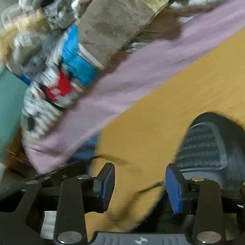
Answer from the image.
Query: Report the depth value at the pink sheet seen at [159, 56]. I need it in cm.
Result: 48.3
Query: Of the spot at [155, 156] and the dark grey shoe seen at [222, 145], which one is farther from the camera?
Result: spot at [155, 156]
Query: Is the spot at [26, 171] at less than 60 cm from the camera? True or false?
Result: False
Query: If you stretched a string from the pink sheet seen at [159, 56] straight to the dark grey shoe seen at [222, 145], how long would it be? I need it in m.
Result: 0.322
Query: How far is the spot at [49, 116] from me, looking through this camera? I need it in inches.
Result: 26.6
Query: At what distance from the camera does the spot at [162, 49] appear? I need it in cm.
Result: 47.4
